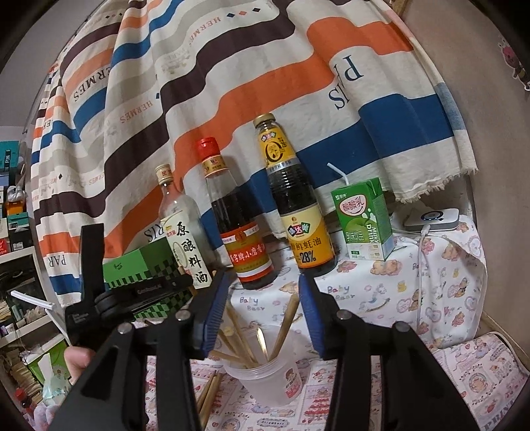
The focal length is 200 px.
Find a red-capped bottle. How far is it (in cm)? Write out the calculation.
Pixel: (238, 228)
Edge pixels: (216, 220), (247, 206)
Apparent size = √((247 - 216)² + (220 - 206)²) = 34 px
Real size ≈ 5.4 cm
Distance from the camera = focal length · real size / apparent size = 200 · 5.4 / 34 = 31.8 cm
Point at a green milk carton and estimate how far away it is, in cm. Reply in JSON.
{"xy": [359, 204], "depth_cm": 24.3}
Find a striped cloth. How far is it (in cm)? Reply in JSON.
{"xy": [396, 127], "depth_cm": 16.7}
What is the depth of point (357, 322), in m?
0.067
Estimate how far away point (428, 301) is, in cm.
22.2
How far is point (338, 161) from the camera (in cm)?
28.7
